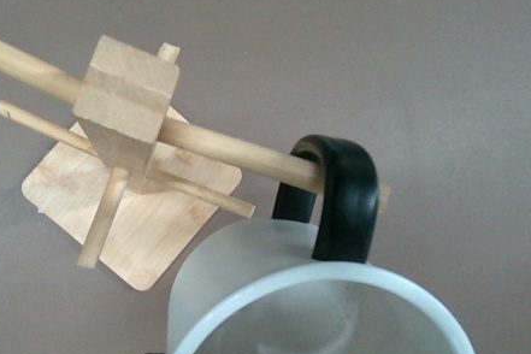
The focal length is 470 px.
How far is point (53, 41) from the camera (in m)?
0.461
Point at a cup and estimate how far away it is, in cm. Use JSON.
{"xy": [305, 332], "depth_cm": 21.4}
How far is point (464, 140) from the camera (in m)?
0.517
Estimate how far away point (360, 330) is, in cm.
19.9
